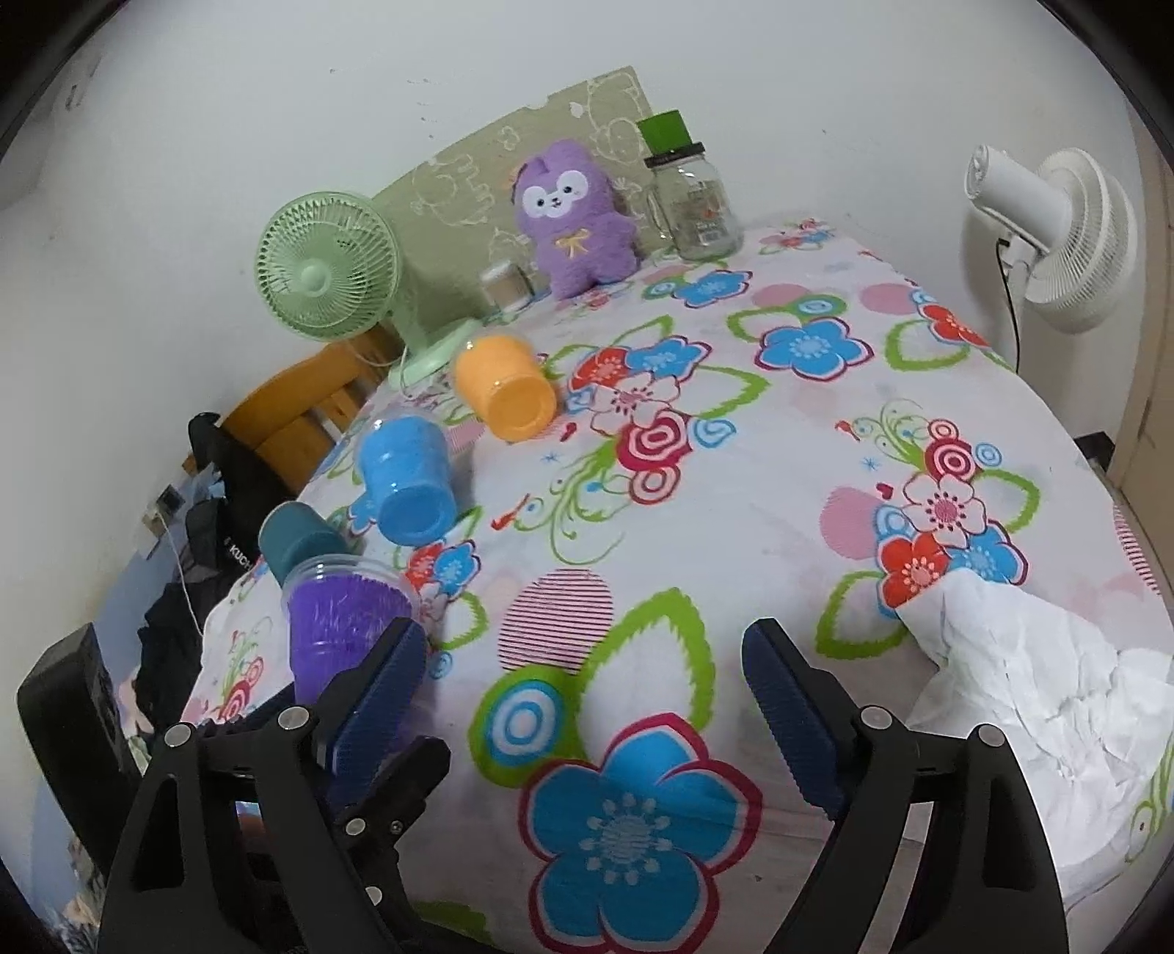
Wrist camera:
Do you know how wide the orange cup seen at x=499, y=379 is? I need it in cm. Say it as you would aloud.
six centimetres

How far back from the lens is the green lid? I need it in cm. Say it as you would aloud.
thirty-six centimetres

Say the depth of the purple cup seen at x=340, y=601. I need it in cm. Say it as you would aloud.
seventeen centimetres

In this picture, how far from the camera is the blue cup seen at x=405, y=468? I need it in cm. Say it as you would aloud.
twenty-seven centimetres

